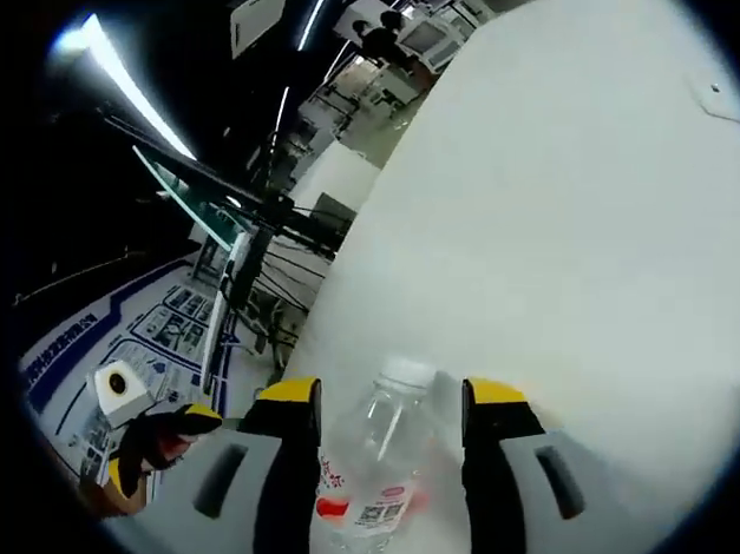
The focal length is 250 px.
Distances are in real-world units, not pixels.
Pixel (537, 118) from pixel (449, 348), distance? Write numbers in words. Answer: twenty centimetres
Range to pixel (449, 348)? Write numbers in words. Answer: fifteen centimetres
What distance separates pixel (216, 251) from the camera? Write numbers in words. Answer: four hundred twenty-two centimetres
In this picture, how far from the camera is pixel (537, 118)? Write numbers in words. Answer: fifteen centimetres
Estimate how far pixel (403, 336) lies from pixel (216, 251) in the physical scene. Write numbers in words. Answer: five hundred nine centimetres
